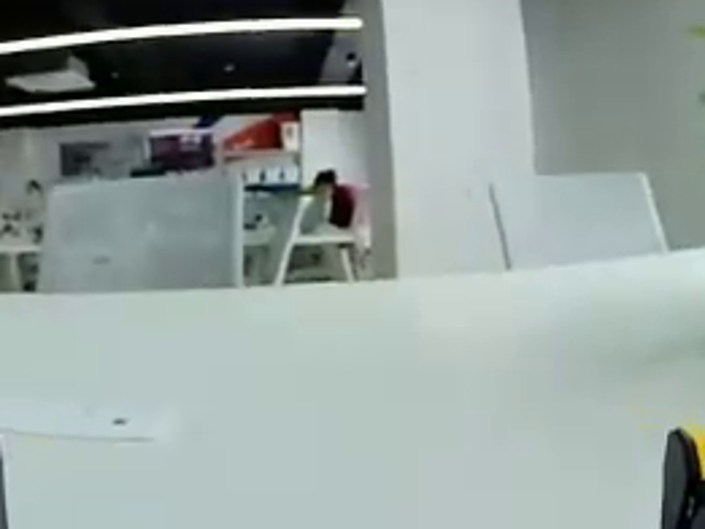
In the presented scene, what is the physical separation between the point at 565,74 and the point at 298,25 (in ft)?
6.964

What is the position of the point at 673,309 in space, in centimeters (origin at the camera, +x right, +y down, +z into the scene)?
(36.0, 5.9, 56.9)

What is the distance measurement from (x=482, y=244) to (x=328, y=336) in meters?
2.161

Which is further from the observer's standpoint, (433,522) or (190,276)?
(190,276)

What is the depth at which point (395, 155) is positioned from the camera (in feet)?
8.534

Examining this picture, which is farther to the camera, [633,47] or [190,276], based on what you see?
[633,47]

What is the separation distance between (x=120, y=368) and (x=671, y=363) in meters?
0.448

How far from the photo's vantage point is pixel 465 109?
2.588 m

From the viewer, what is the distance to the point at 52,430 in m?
0.310

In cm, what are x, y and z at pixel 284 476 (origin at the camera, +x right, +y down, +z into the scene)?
(-3.2, 10.6, 27.0)

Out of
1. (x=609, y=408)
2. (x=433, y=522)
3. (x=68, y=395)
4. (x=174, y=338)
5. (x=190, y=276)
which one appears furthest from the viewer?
(x=190, y=276)

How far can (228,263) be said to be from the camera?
1068 mm

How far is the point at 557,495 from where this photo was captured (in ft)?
0.762

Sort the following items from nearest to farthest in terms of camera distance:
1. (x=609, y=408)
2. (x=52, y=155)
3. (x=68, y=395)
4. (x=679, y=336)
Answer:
(x=609, y=408) → (x=68, y=395) → (x=679, y=336) → (x=52, y=155)

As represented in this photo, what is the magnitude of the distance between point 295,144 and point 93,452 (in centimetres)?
411.5

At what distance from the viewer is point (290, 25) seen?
389.2 cm

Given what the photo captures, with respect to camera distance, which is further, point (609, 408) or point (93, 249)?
point (93, 249)

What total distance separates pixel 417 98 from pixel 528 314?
2110 mm

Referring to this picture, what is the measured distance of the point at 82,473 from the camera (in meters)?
0.260

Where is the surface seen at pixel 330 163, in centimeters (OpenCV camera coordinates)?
(-16.4, -76.9, 429.6)

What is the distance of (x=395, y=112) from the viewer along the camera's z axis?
2.580 meters

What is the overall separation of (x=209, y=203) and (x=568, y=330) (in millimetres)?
761

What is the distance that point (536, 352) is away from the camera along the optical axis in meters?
0.473
